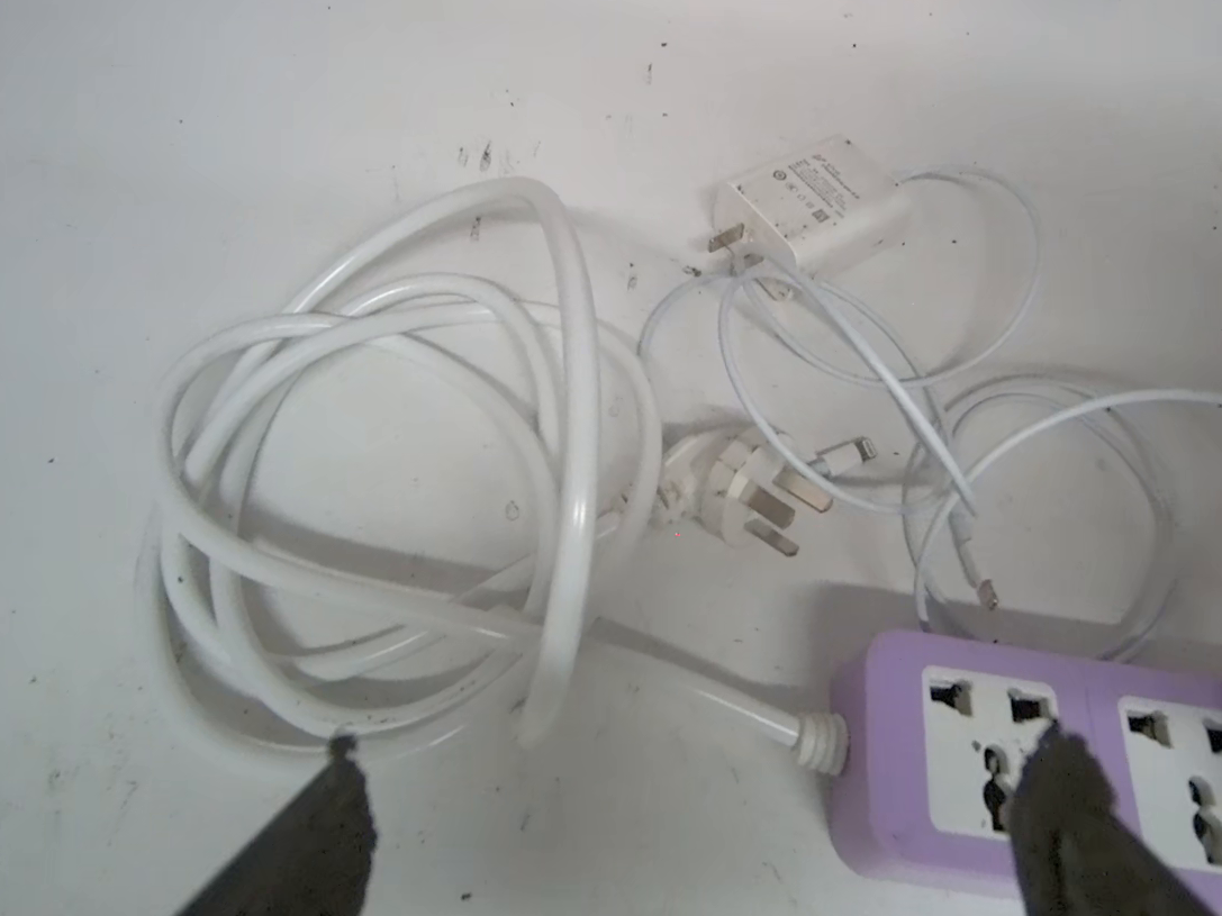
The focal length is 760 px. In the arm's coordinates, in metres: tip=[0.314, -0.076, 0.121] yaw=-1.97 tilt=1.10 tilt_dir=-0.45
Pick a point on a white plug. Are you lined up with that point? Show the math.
White plug: pixel (813, 210)
Going straight down, the gripper lands at: (626, 869)
Error right in the picture ≈ 0.059 m
Error up in the picture ≈ 0.187 m
Picture right, in the arm's axes = (cos(yaw), sin(yaw)) = (cos(-1.97), sin(-1.97)) = (-0.389, -0.921)
Picture up, in the arm's axes = (-sin(yaw), cos(yaw)) = (0.921, -0.389)
Move = error right × picture right + error up × picture up = 0.059 × (-0.389, -0.921) + 0.187 × (0.921, -0.389) = (0.149, -0.127) m
Goal = tip + move = (0.314, -0.076) + (0.149, -0.127) = (0.463, -0.203) m
Length of the move = √(0.149² + (-0.127)²) = 0.196 m
Lined up (within 0.02 m)? 0.196 ≥ 0.02, so no
